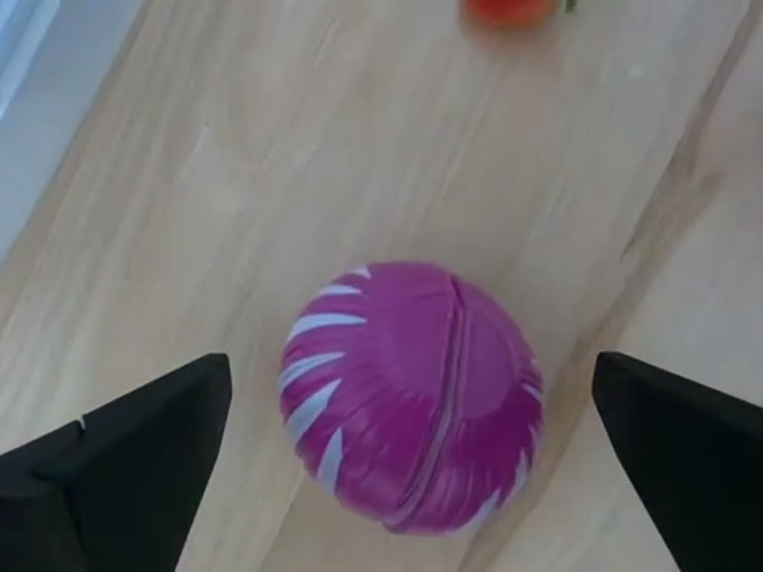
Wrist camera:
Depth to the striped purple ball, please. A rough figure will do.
0.09 m
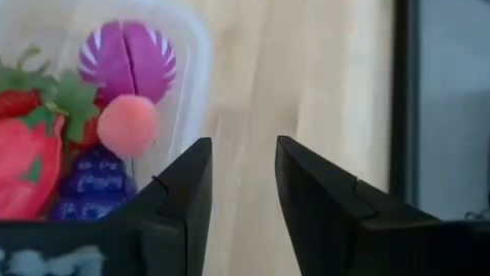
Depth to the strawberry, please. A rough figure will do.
0.16 m
